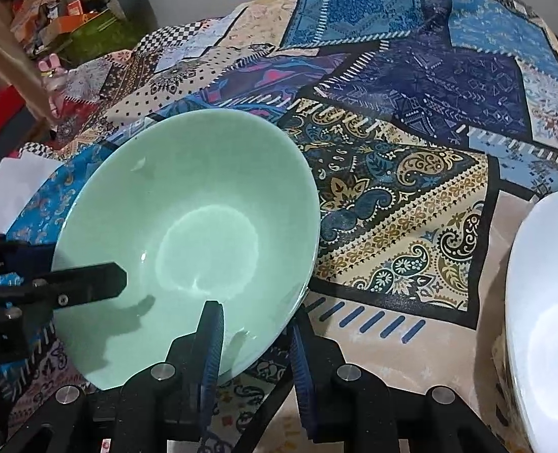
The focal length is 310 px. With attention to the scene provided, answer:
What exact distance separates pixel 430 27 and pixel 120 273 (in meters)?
0.471

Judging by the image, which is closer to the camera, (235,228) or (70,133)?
(235,228)

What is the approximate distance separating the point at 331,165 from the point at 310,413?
0.142 meters

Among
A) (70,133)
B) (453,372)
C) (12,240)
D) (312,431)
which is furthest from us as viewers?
(70,133)

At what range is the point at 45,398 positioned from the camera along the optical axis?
14.3 cm

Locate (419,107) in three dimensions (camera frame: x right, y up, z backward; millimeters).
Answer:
(122, 102, -239)

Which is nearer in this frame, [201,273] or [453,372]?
[453,372]

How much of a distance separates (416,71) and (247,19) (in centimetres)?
46.0

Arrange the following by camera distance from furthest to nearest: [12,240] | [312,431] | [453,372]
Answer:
[12,240] → [453,372] → [312,431]

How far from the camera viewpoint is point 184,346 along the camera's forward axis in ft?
0.286

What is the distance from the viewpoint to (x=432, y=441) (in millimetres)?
54

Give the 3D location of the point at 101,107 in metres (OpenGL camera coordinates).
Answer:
(-0.485, 0.338, -0.729)

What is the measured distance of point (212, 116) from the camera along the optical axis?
0.158 meters

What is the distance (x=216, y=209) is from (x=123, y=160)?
0.210 feet

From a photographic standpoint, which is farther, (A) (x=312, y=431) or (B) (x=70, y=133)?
(B) (x=70, y=133)

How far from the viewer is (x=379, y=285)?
0.479 ft

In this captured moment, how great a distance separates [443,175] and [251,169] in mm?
104

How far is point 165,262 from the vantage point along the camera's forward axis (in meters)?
0.173

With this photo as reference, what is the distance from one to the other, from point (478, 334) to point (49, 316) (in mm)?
195

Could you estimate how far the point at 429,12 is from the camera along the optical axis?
34.7 cm

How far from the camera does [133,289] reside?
0.542 ft

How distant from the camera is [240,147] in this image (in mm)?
157

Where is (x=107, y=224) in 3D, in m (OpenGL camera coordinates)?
(-0.101, 0.002, -0.167)
